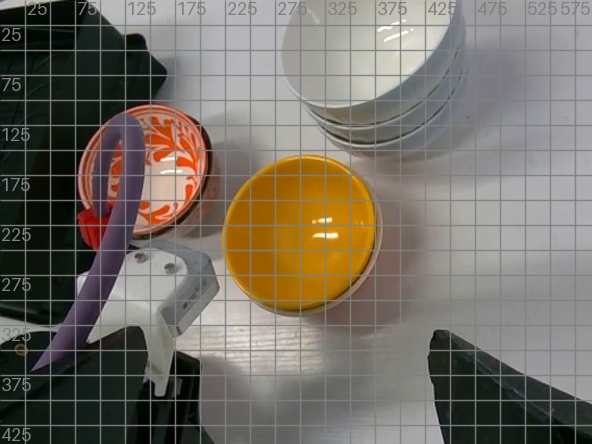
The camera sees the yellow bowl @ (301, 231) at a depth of 15.0 inches.
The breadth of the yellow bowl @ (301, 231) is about 4.3 inches.
